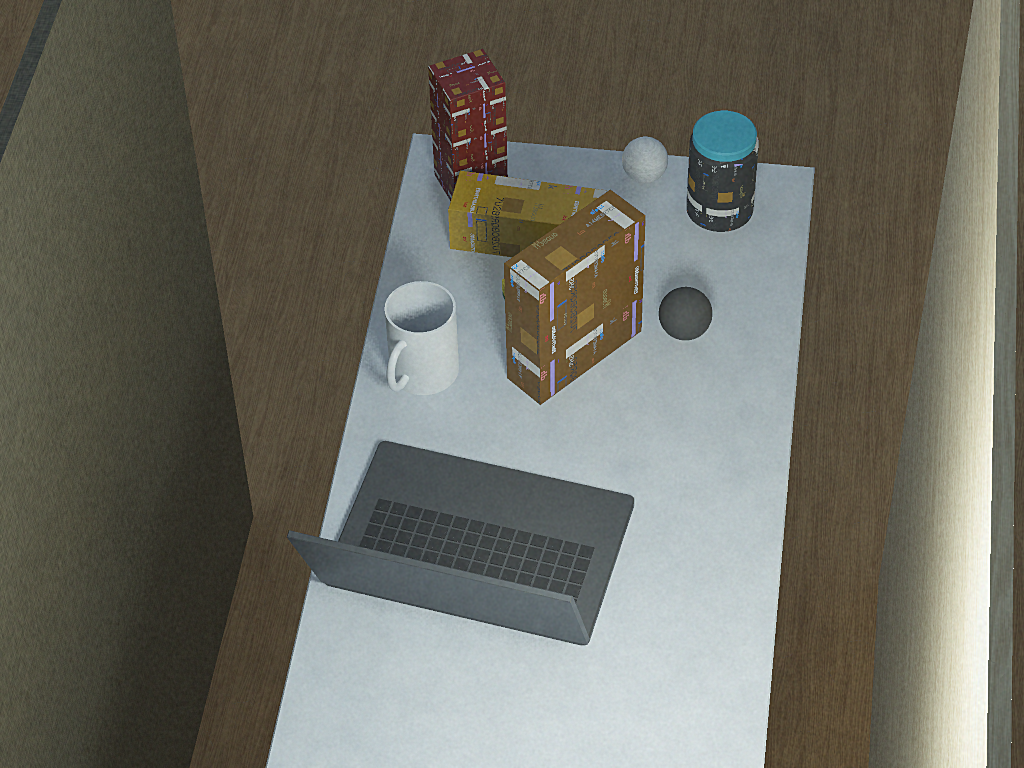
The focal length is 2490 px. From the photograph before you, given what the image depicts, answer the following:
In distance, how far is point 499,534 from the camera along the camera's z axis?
289.9 cm

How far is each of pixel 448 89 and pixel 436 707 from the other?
80.8cm

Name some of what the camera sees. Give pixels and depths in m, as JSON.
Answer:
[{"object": "ball", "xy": [645, 159], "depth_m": 3.233}]

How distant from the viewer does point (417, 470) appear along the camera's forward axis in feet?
9.717

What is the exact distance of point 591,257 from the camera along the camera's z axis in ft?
9.577

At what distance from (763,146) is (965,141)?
5.464ft

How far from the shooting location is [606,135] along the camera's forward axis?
464.8 cm

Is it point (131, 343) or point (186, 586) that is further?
point (186, 586)

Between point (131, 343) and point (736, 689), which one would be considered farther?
point (131, 343)

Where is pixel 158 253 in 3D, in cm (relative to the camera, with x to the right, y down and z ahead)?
(-46.8, -17.3, 329.9)

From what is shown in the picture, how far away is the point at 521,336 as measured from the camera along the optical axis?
117.12 inches

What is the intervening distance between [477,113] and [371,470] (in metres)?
0.494

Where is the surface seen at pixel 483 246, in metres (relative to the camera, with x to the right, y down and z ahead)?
(-0.036, -0.176, 3.191)

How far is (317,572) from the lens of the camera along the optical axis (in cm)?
281.7

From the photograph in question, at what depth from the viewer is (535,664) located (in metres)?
2.797

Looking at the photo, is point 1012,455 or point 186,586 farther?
point 186,586

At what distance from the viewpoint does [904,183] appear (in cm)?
455.4

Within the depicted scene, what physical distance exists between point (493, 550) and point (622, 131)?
1903mm
